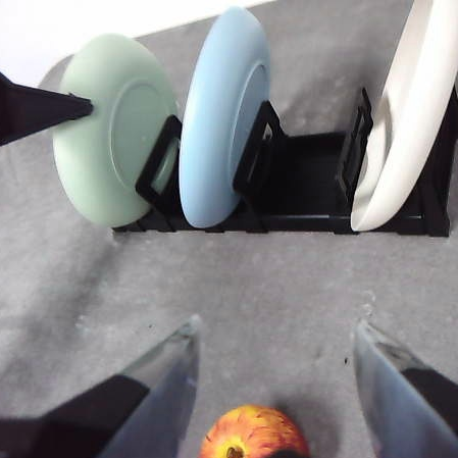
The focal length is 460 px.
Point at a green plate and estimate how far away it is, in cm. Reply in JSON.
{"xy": [101, 148], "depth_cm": 42.6}
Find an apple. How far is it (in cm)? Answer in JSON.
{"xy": [251, 433], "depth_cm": 30.4}
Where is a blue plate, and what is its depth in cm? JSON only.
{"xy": [231, 84], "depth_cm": 34.6}
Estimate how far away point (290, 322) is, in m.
0.407
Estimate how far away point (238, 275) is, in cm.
45.9
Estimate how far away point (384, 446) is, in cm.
10.5
